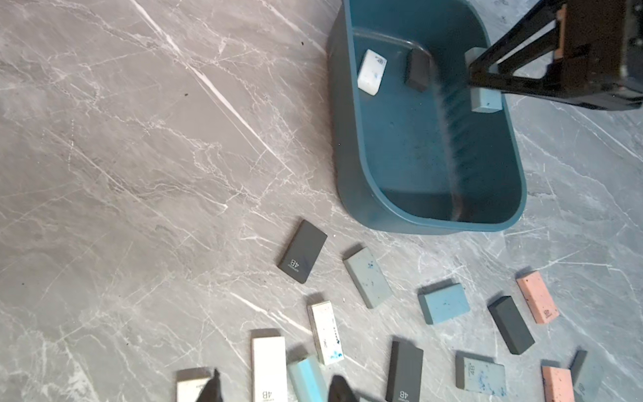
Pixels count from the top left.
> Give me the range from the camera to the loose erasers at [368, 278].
29.1 centimeters
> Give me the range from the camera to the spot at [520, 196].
31.0 centimeters
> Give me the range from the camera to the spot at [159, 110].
26.9 centimeters
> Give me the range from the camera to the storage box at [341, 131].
29.8 centimeters
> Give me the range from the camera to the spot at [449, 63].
39.8 centimeters
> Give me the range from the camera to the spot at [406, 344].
28.7 centimeters
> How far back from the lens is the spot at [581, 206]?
45.2 centimeters
